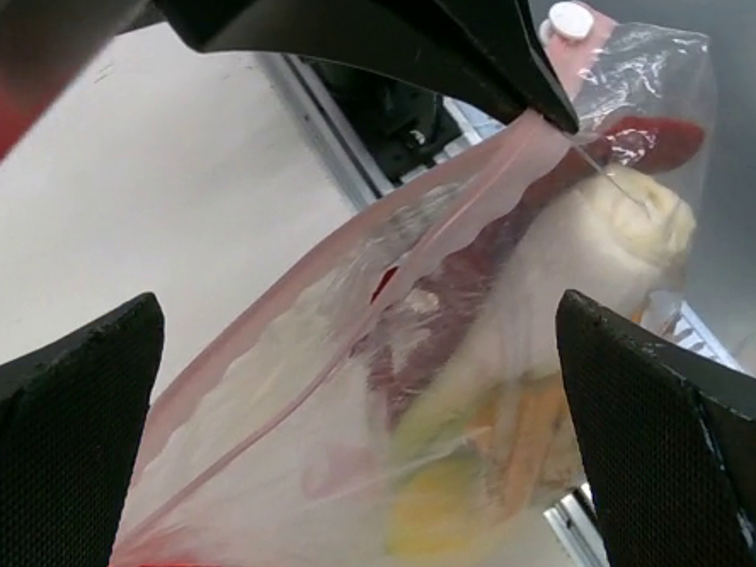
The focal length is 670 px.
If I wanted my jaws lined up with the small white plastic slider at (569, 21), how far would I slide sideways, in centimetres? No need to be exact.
7 cm right
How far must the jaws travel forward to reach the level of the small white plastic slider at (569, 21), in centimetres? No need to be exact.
11 cm
